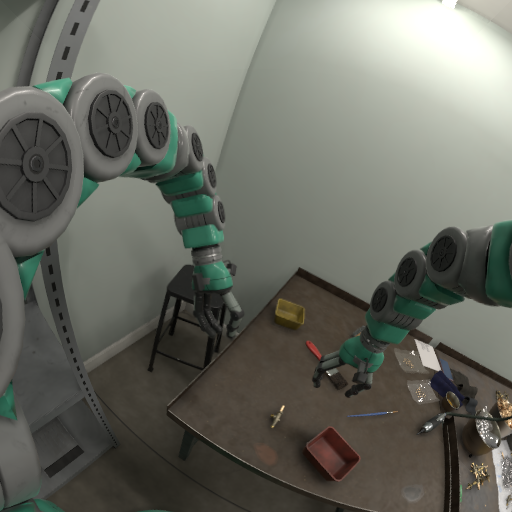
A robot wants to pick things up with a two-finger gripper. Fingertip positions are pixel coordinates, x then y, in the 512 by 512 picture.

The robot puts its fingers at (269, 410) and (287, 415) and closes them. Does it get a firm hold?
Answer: Yes

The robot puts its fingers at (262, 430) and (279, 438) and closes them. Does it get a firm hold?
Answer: No

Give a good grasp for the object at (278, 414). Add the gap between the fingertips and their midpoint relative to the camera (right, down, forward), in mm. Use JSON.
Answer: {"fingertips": [[266, 413], [282, 420]], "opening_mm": 48, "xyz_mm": [48, 419, 522]}

